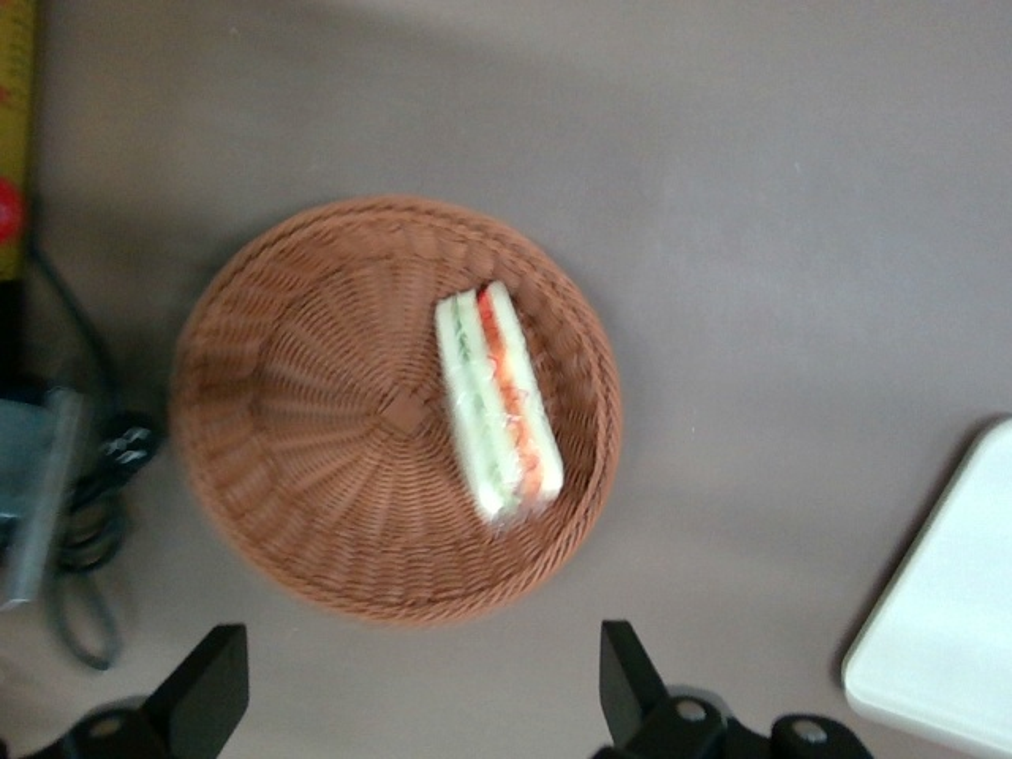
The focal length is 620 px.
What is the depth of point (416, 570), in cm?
44.8
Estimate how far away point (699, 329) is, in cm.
43.3
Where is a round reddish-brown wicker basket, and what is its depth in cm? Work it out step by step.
Position in the image: (310, 426)
Edges: (241, 251), (557, 568)
Size in the image = sqrt((557 - 241)**2 + (568 - 251)**2) = 448 px
True size ~ 28.8 cm
Distance from the camera = focal length * true size / size in the image = 620 * 28.8 / 448 = 39.9 cm
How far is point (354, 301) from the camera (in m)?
0.409
